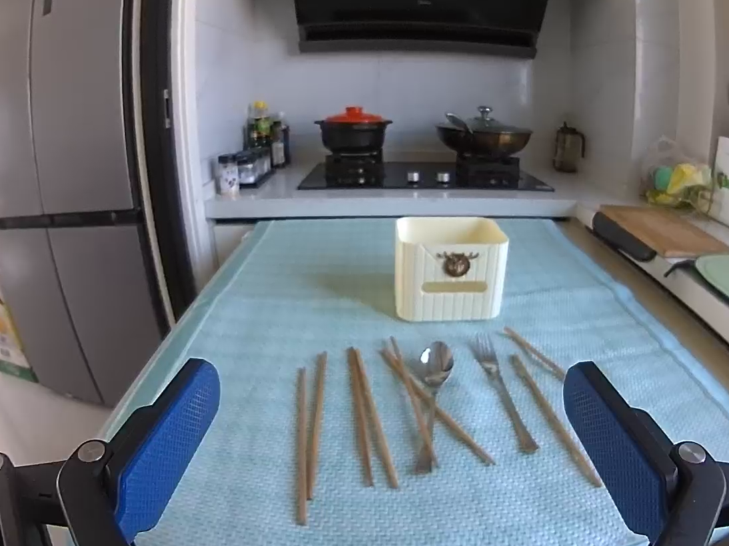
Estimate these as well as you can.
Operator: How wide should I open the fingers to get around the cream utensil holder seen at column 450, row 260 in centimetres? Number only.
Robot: 16.0
